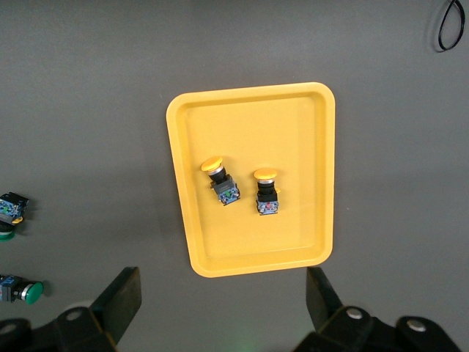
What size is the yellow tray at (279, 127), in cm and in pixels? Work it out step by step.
Actual span ≈ 26.6 cm
Opposite edges: (178, 187), (333, 173)
Apparent span = √((333 − 178)² + (187 − 173)²) = 156 px
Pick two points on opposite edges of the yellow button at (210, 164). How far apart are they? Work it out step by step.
Actual span ≈ 3.7 cm
Opposite edges: (202, 170), (221, 158)
Apparent span = √((221 − 202)² + (170 − 158)²) = 22 px
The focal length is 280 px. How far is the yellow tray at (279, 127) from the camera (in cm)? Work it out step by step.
Depth = focal length × actual span ÷ apparent span = 280 × 26.6 ÷ 156 = 47.7 cm
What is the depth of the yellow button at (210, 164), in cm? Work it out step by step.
Depth = focal length × actual span ÷ apparent span = 280 × 3.7 ÷ 22 = 47.1 cm
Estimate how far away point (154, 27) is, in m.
0.42
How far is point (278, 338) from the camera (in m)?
0.63
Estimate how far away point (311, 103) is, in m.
0.47
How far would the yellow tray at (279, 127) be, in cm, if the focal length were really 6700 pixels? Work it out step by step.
Depth = focal length × actual span ÷ apparent span = 6700 × 26.6 ÷ 156 = 1142.4 cm
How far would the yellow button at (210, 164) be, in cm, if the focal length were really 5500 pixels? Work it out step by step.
Depth = focal length × actual span ÷ apparent span = 5500 × 3.7 ÷ 22 = 925.0 cm
